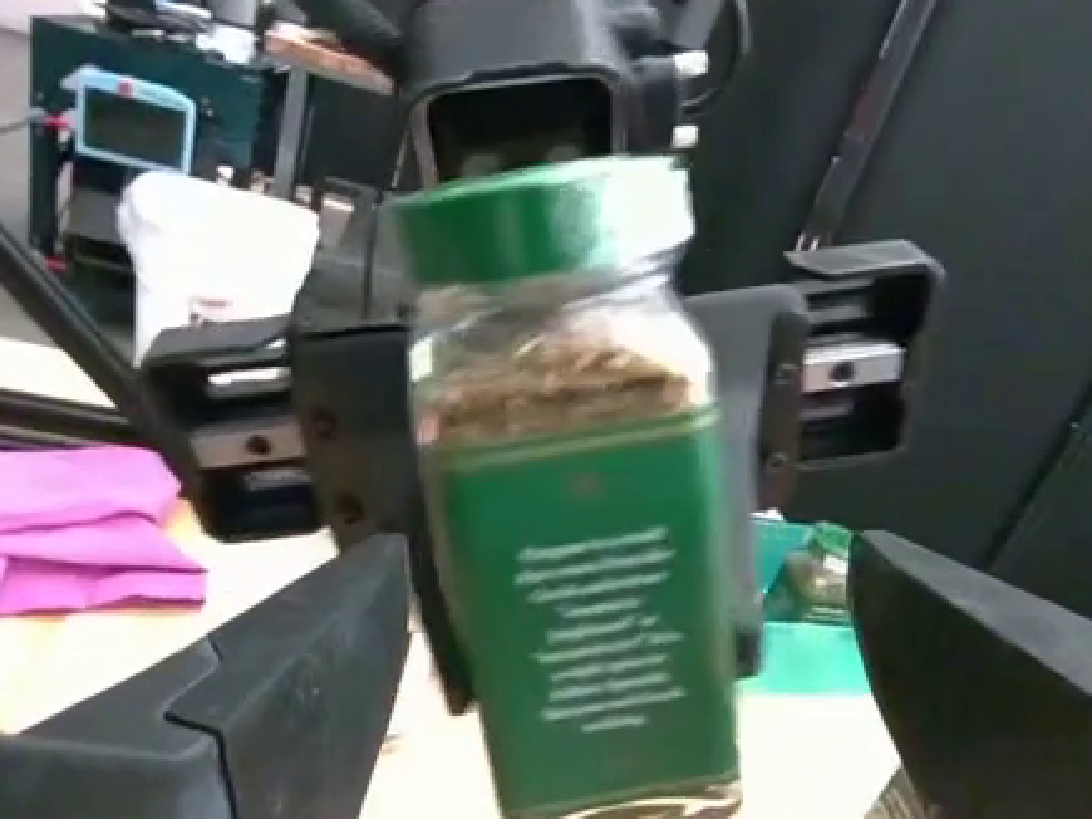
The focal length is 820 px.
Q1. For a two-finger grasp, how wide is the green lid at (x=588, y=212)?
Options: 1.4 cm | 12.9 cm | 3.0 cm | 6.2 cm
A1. 1.4 cm

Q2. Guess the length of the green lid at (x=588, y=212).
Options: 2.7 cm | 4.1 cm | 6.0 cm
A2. 4.1 cm

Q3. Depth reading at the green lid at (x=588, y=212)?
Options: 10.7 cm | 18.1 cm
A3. 10.7 cm

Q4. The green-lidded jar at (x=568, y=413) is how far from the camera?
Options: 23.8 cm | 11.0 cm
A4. 11.0 cm

